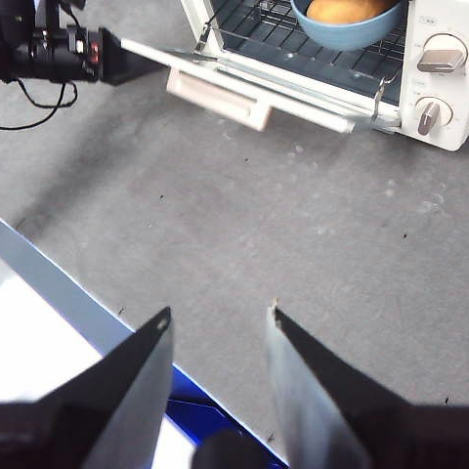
[request] Cutting the print down the middle and keeping only the left piece, would you still have most of the blue bowl near (353,36)?
[reply] no
[request] Moving sideways, through which edge could the blue bowl near (353,36) leave the frame after the shorter trip: right or left?
[reply] right
